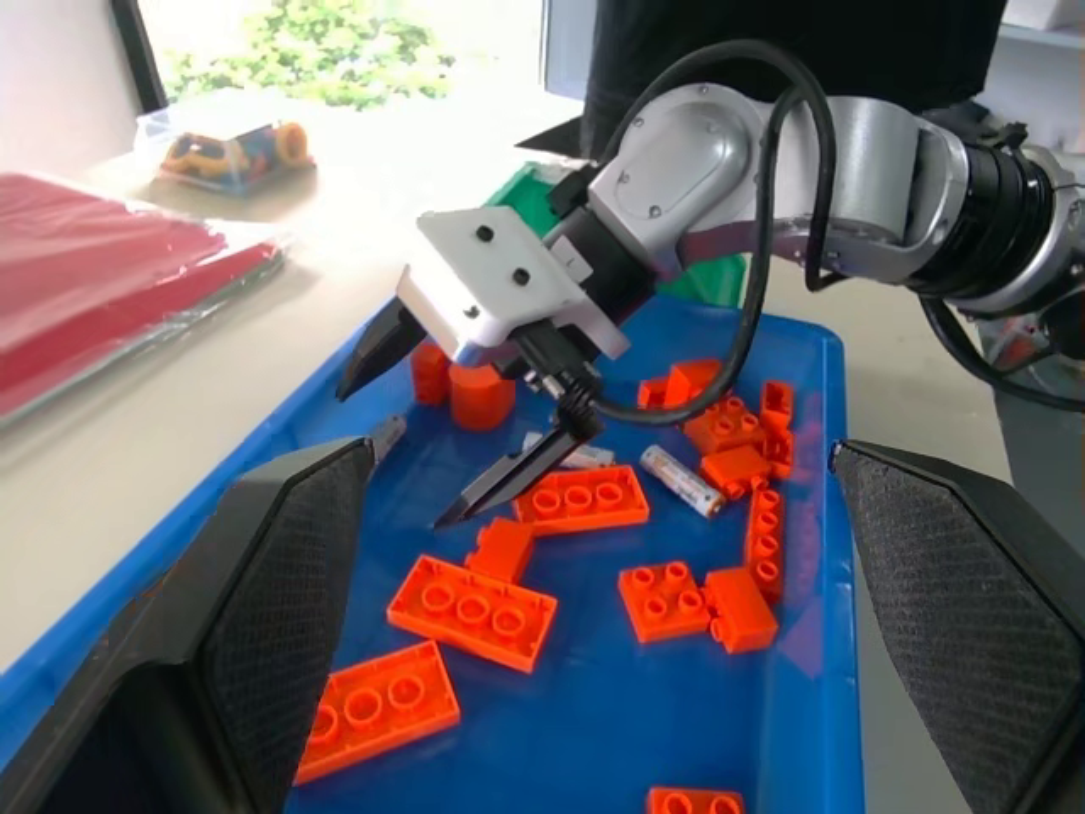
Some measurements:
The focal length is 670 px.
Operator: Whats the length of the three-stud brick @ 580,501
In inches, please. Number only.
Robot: 2.3
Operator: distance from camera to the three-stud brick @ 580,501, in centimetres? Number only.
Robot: 30.5
